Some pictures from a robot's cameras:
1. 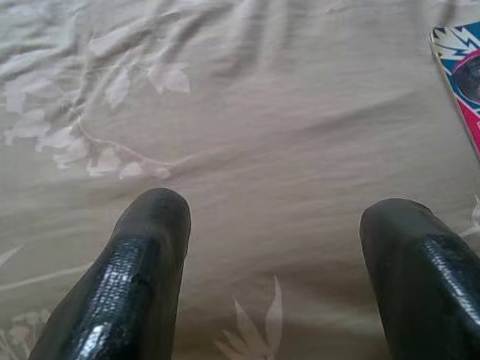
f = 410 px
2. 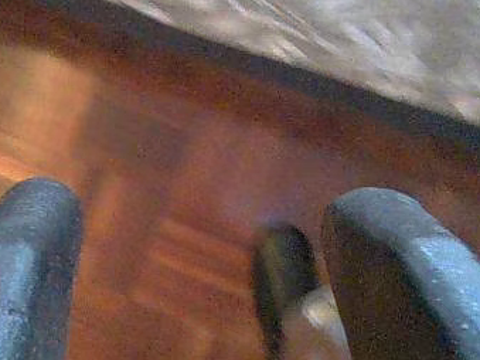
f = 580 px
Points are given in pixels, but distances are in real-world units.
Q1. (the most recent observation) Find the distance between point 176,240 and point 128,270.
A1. about 2.6 inches

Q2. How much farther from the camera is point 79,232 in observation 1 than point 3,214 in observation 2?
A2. 7.1 inches

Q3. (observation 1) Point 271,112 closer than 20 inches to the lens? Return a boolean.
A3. true

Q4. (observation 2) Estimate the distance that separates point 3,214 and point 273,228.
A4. about 23.2 inches

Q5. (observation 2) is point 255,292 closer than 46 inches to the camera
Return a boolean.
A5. true

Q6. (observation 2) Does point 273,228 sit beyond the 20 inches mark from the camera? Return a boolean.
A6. true

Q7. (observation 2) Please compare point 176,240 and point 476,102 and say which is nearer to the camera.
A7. point 476,102

